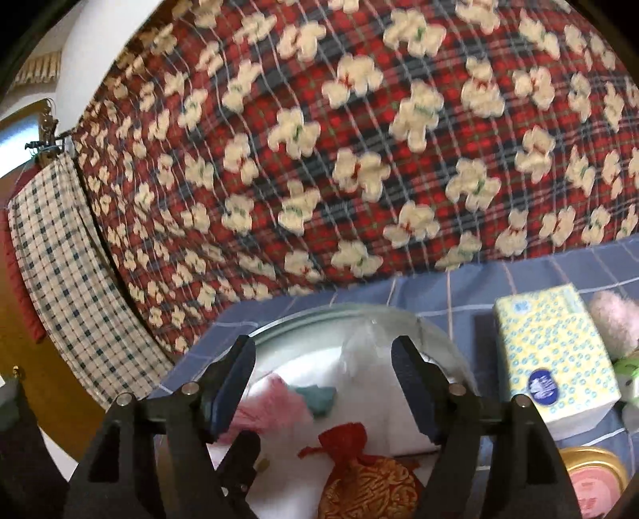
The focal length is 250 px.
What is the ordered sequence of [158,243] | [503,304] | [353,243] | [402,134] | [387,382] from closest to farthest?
[503,304] → [387,382] → [402,134] → [353,243] → [158,243]

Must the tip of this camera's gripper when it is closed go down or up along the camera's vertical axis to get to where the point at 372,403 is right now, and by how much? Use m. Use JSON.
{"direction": "down", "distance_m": 0.080}

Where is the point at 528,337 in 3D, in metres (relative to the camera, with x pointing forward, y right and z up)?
(0.131, 0.153, -0.046)

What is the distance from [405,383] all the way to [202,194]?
1.381 feet

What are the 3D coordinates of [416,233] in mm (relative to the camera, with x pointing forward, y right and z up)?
(313, 128, 56)

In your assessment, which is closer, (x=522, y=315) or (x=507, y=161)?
(x=522, y=315)

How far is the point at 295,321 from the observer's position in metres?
0.275

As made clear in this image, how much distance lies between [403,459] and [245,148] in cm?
39.7

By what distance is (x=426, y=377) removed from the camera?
79 mm

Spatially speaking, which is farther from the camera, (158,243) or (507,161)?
(158,243)

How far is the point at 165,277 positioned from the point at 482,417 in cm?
74.5

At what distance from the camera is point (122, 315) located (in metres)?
0.637

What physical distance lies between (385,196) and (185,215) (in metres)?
0.365

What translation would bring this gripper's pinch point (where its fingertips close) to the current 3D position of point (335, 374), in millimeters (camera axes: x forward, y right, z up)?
(120, 13, -70)

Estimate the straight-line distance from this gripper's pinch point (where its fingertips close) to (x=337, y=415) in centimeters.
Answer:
11.7

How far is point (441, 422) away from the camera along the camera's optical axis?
6.1 centimetres

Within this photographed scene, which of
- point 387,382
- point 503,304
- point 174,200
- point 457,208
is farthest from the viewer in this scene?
point 174,200

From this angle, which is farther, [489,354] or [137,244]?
[137,244]

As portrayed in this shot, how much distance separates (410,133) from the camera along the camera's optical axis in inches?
9.40

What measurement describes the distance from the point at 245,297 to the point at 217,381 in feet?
1.580

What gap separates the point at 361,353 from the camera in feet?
0.832

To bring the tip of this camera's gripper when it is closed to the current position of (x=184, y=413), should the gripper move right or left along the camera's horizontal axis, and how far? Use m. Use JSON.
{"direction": "left", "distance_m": 0.045}

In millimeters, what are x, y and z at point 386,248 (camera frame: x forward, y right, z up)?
(340, 91, 39)

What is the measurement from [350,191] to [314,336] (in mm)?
188

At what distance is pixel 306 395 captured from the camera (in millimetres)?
219

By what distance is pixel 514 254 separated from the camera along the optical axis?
0.285 m

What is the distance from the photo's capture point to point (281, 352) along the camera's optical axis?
286mm
